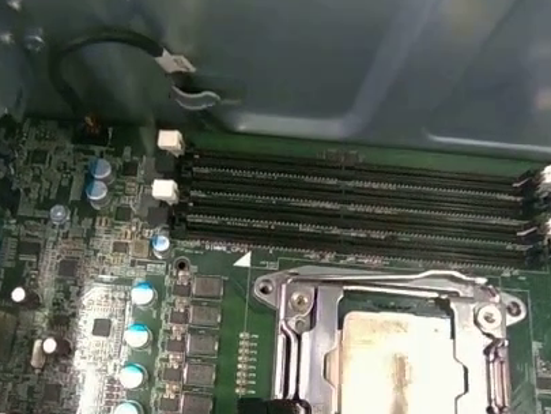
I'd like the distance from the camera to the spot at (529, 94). roughly 0.190 meters
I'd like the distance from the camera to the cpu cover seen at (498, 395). roughly 0.194 meters
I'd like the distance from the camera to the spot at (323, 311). roughly 0.195 meters
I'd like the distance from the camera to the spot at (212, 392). roughly 0.188 meters
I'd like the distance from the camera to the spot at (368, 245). roughly 0.210 meters
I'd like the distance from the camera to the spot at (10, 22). roughly 0.154 meters
